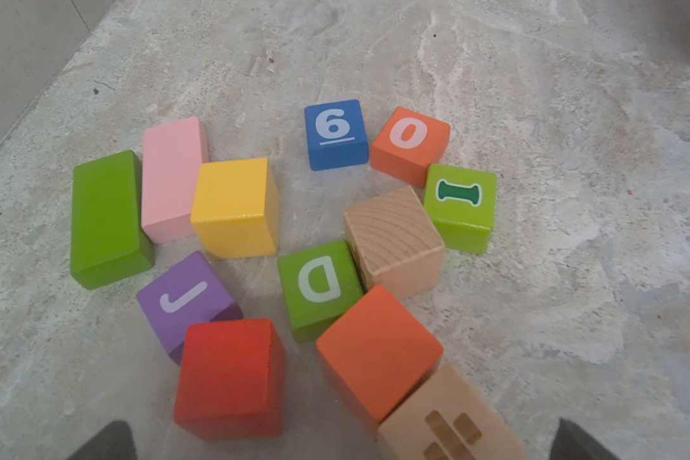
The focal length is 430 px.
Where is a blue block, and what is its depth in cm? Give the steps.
Pixel: (337, 144)
Edges: (332, 103), (341, 167)
Apparent size = sqrt((341 - 332)^2 + (167 - 103)^2) = 65 px
True size ≈ 3.2 cm
Distance from the camera = focal length * true size / apparent size = 430 * 3.2 / 65 = 21.2 cm
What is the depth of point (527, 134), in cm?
21.7
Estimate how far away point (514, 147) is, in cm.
21.3
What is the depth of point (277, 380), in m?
0.142
